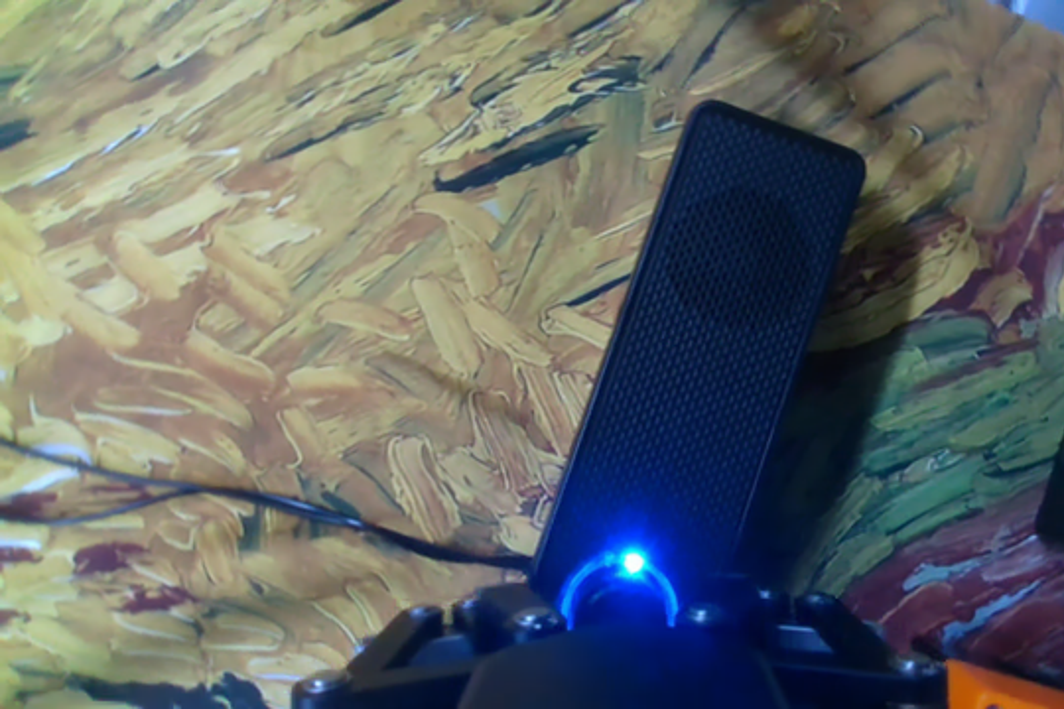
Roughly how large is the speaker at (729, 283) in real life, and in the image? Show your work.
Real size ≈ 14.1 cm
Edges: (631, 567), (784, 127)
Apparent size = √((784 − 631)² + (567 − 127)²) = 466 px
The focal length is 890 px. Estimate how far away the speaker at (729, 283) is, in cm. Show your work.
Distance from the camera = focal length × real size ÷ apparent size = 890 × 14.1 ÷ 466 = 26.9 cm
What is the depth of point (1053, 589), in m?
0.319
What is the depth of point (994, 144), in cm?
32.6
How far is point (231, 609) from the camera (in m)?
0.314
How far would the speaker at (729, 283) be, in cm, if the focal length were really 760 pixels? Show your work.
Distance from the camera = focal length × real size ÷ apparent size = 760 × 14.1 ÷ 466 = 23.0 cm
